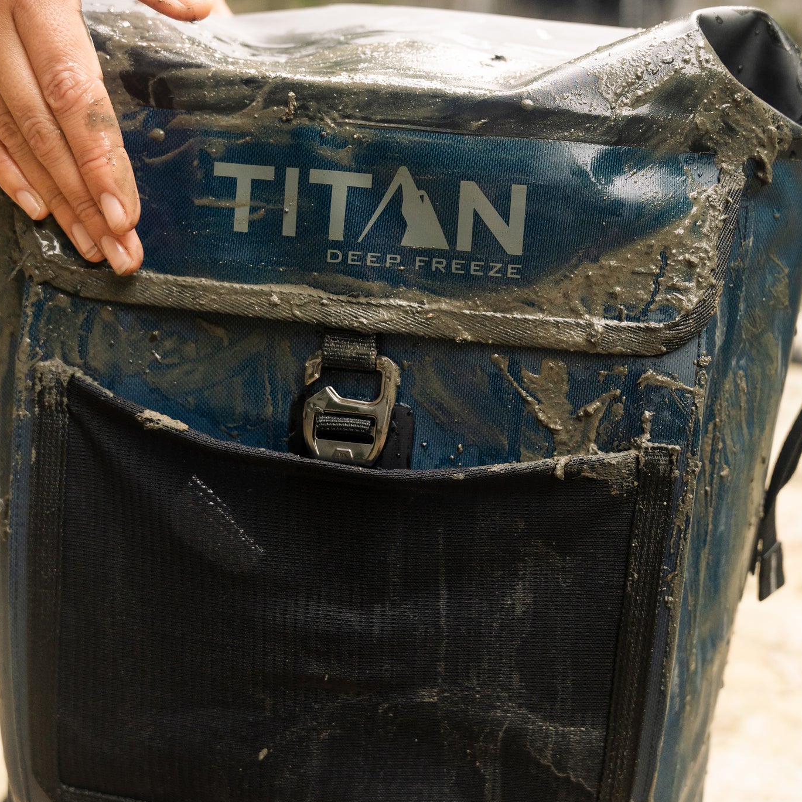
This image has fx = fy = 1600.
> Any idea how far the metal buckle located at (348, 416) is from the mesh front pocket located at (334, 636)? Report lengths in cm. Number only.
8.6
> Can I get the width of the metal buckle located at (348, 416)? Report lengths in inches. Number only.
1.5
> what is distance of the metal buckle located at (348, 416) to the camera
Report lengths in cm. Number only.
62.2
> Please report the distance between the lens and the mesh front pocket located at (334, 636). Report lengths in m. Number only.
0.627
